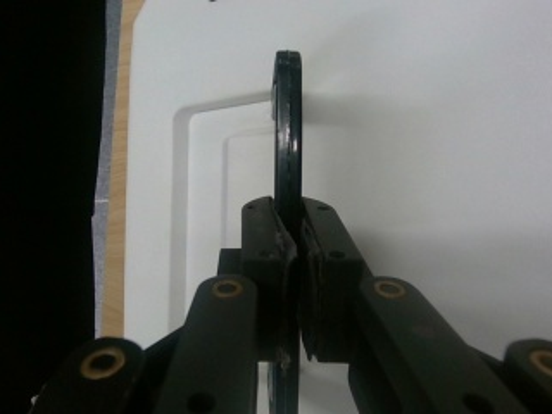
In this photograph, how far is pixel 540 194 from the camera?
0.21m

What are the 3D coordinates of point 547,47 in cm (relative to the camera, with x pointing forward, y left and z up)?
(21.2, -14.7, 8.7)

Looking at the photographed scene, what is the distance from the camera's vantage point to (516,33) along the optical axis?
219mm

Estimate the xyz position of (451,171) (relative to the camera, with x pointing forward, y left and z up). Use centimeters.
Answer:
(23.3, -10.5, 2.1)

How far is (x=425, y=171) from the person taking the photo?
24.0cm

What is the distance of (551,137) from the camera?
209 millimetres

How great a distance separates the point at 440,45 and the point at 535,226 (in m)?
0.12

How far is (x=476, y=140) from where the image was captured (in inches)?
8.91

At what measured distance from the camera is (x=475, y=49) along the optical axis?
22.7 cm

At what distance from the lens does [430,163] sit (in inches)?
9.38

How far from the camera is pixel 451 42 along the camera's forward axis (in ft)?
0.77

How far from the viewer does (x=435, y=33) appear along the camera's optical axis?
23.7 centimetres

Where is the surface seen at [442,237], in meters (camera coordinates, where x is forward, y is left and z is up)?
(0.235, -0.101, -0.018)
